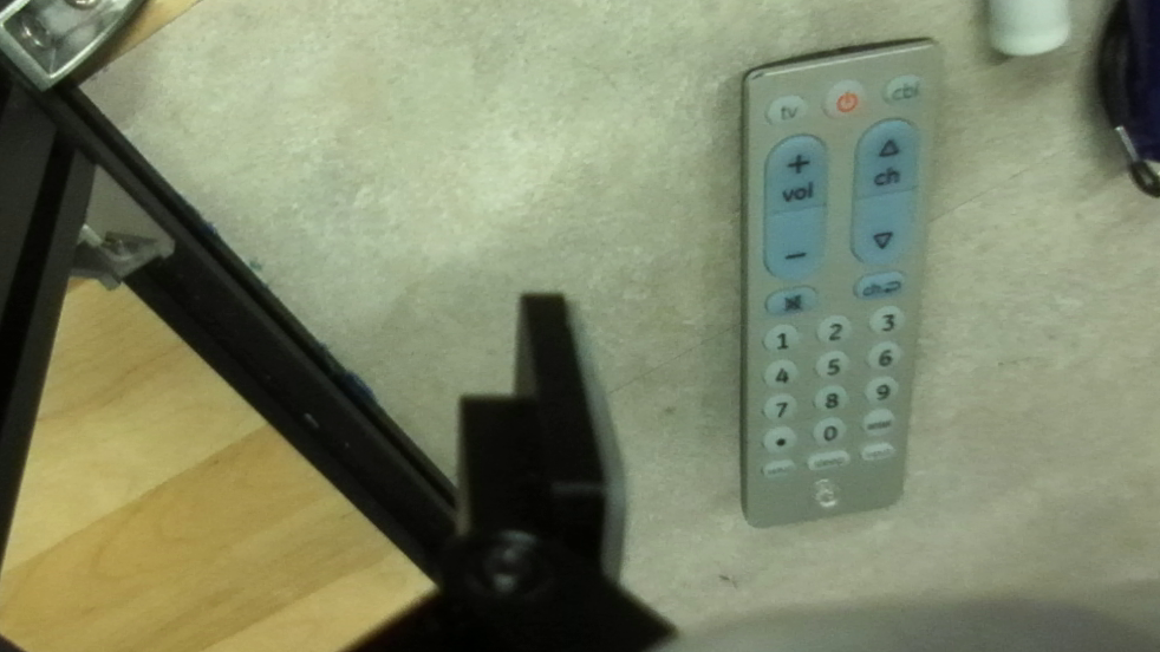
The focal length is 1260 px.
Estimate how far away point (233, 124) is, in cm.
31.6
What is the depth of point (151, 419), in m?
0.372
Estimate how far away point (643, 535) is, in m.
0.423
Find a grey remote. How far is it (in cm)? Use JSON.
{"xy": [836, 292], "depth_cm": 33.7}
